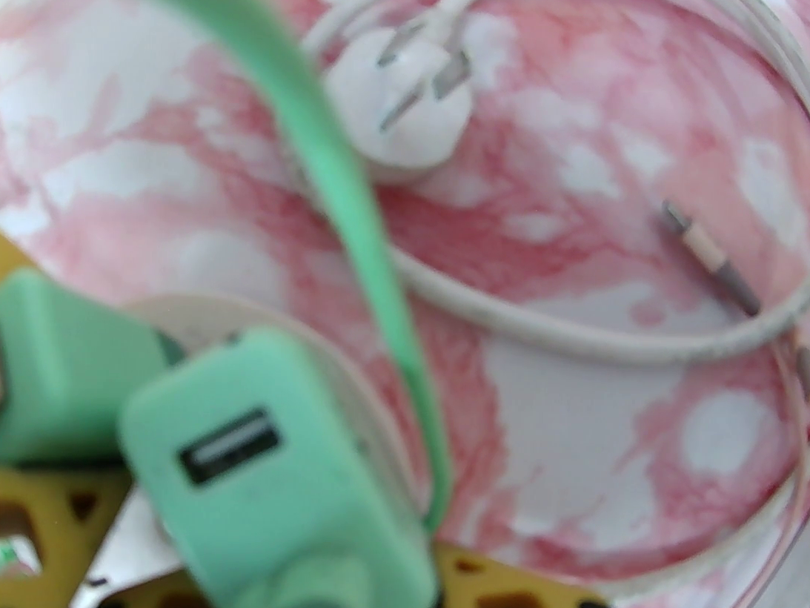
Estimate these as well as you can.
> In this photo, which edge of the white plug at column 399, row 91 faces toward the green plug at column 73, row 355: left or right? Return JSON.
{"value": "left"}
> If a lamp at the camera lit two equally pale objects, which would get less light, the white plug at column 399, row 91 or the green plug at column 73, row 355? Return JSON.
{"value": "the white plug"}
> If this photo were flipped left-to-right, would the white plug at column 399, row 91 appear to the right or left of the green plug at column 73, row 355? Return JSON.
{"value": "left"}
